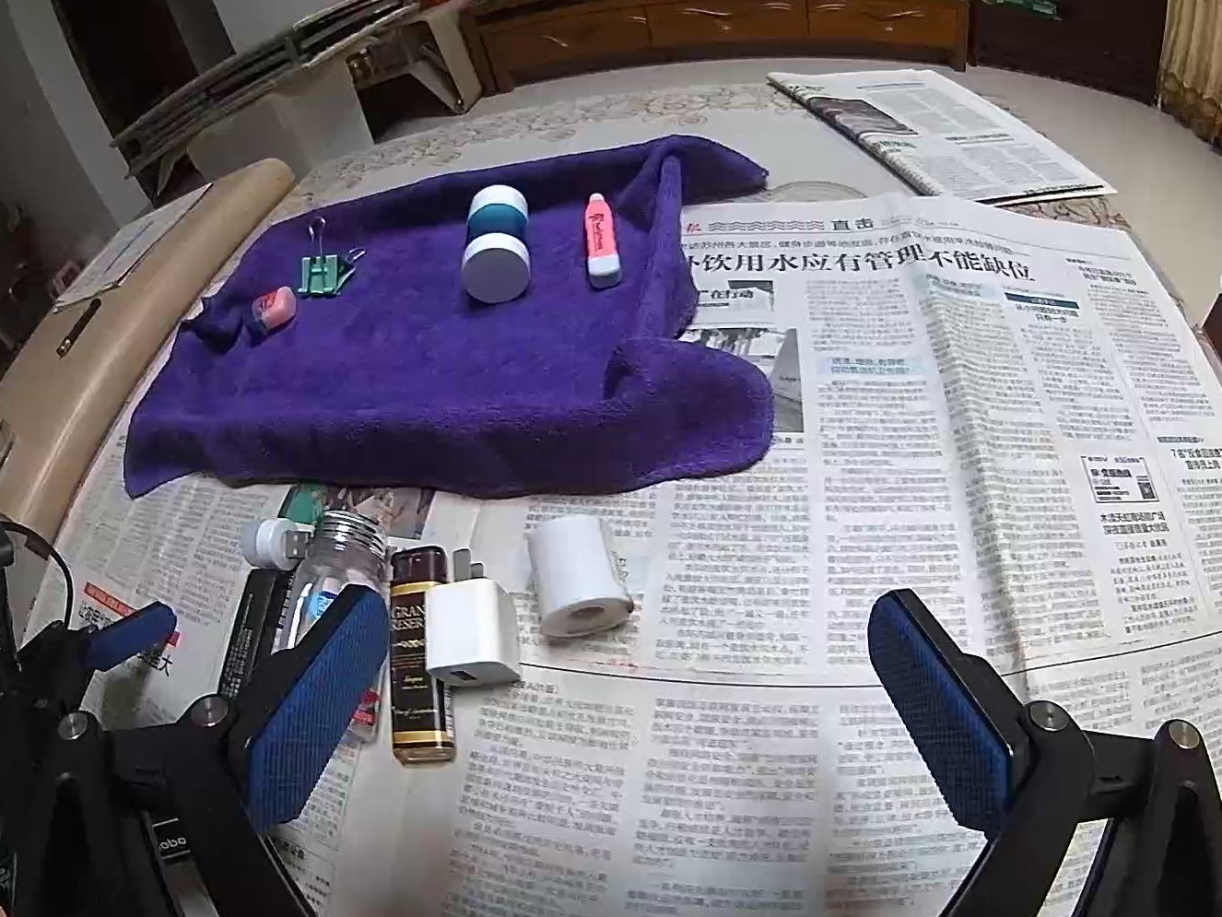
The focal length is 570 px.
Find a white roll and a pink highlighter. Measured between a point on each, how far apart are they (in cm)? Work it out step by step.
White roll: pixel (579, 592), depth ≈ 16.4 cm
Pink highlighter: pixel (605, 267), depth ≈ 27.7 cm
Difference in the image plane ≈ 12.9 cm
Depth difference = 27.7 − 16.4 = 11.3 cm
Distance = √(difference in the image plane² + depth difference²) = √(12.9² + 11.3²) = 17.1 cm
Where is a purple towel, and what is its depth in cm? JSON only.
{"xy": [420, 388], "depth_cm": 26.5}
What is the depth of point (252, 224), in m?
0.492
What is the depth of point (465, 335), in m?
0.282
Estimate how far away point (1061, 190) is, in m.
0.290
